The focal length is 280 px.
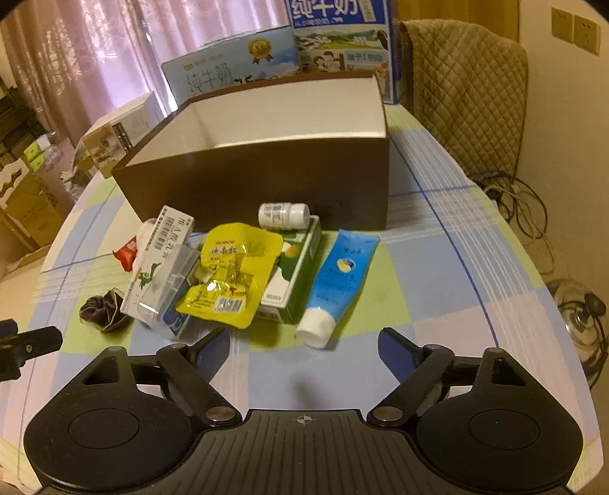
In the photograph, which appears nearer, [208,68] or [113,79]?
[208,68]

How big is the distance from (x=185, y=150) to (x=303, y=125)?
214 mm

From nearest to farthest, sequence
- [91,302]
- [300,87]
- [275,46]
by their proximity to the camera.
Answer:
[91,302], [300,87], [275,46]

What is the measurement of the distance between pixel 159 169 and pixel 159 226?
0.225ft

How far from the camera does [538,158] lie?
59.9cm

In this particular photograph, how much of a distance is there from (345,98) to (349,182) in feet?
0.781

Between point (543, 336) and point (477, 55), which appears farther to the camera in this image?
point (477, 55)

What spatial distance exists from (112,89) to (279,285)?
169.4 cm

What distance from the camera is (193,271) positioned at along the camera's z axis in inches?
10.10

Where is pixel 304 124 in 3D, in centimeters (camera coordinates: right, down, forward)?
(0.0, -24.4, 45.7)

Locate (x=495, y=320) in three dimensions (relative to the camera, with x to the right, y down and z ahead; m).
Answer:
(0.175, 0.051, 0.215)

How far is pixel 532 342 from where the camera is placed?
19.1 cm

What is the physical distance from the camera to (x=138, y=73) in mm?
1085

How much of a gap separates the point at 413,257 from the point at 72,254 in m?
0.557

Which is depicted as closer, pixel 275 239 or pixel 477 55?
pixel 275 239

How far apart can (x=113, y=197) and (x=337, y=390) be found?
559 millimetres

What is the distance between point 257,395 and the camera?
0.217m

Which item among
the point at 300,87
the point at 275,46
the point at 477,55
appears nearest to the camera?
the point at 300,87

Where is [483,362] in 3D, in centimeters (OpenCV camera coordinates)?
(5.5, 3.0, 7.1)

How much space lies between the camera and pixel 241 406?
213mm

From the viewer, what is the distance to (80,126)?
1198 mm

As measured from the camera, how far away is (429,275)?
261 mm

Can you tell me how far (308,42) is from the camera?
0.476 m
